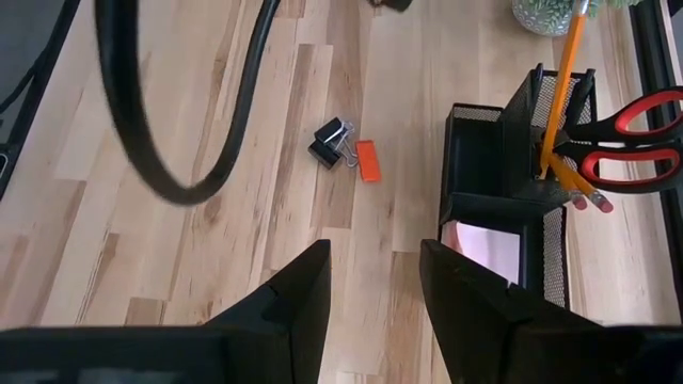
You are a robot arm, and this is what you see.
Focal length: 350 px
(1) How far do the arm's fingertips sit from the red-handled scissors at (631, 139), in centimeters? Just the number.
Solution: 23.9
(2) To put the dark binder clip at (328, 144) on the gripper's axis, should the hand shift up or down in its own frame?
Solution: down
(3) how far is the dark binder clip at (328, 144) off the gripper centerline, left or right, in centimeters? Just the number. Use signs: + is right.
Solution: -3.4
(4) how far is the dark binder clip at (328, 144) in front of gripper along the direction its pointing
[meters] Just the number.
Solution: 0.283
